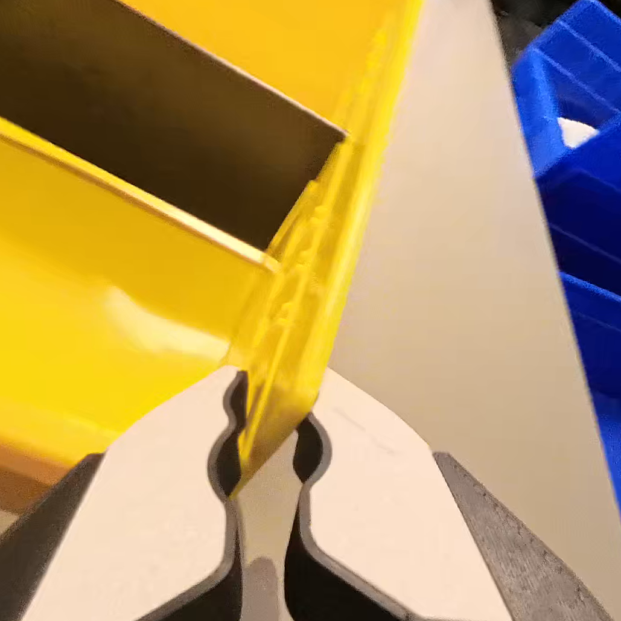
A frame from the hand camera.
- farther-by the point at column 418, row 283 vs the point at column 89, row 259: 4 inches
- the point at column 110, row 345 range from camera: 8 inches
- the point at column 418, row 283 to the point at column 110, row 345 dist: 7 inches
